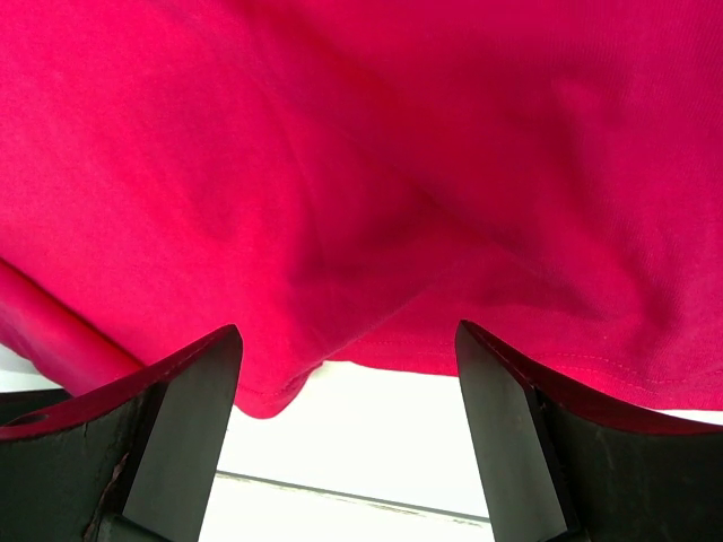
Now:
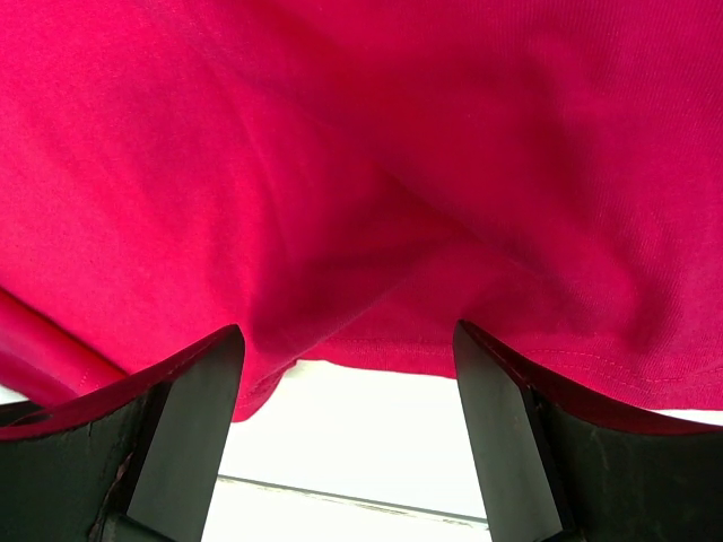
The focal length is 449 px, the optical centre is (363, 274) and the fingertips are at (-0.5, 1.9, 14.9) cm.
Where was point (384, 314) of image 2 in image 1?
[410, 318]
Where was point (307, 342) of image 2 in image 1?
[337, 344]
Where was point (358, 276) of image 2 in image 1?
[389, 281]
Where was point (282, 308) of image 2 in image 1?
[317, 311]
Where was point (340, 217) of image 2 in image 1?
[375, 226]
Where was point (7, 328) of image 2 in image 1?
[47, 329]
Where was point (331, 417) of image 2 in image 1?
[353, 416]
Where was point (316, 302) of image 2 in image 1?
[349, 305]
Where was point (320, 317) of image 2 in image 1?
[350, 320]
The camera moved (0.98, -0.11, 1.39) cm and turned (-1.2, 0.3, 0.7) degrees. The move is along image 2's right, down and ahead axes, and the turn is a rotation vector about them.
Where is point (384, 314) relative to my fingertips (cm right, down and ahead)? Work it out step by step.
In image 1: (410, 318)
Lens distortion: small
Without the rotation = (410, 318) rotated by (1.2, -0.3, -0.7) degrees = (408, 308)
Parallax in x = 408 - 384 = 24 px
Pixels from centre = 408 - 363 = 45 px
Depth = (focal length * move right - pixels from centre * move ahead) / parallax = (449 * 0.98 - 45 * 1.39) / 24 = (440.02 - 62.55) / 24 = 377.47 / 24 = 15.7 cm
Right of the camera = (x - centre x) * depth / focal length = (384 - 363) * 15.7 / 449 = 0.7 cm
Down from the camera = (y - centre y) * depth / focal length = (314 - 274) * 15.7 / 449 = 1.4 cm
From the fingertips = (right, down, depth) - fingertips = (0.7, 1.4, 15.7) - (-0.5, 1.9, 14.9) = (1.2, -0.5, 0.8) cm
Between the fingers? maybe
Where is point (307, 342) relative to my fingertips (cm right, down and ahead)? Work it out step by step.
In image 1: (337, 344)
Lens distortion: small
Without the rotation = (337, 344) rotated by (1.2, -0.3, -0.7) degrees = (336, 335)
Parallax in x = 336 - 307 = 29 px
Pixels from centre = 336 - 363 = -27 px
Depth = (focal length * move right - pixels from centre * move ahead) / parallax = (449 * 0.98 - (-27) * 1.39) / 29 = (440.02 - (-37.53)) / 29 = 477.55 / 29 = 16.5 cm
Right of the camera = (x - centre x) * depth / focal length = (307 - 363) * 16.5 / 449 = -2.1 cm
Down from the camera = (y - centre y) * depth / focal length = (342 - 274) * 16.5 / 449 = 2.5 cm
From the fingertips = (right, down, depth) - fingertips = (-2.1, 2.5, 16.5) - (-0.5, 1.9, 14.9) = (-1.6, 0.6, 1.6) cm
Between the fingers? maybe
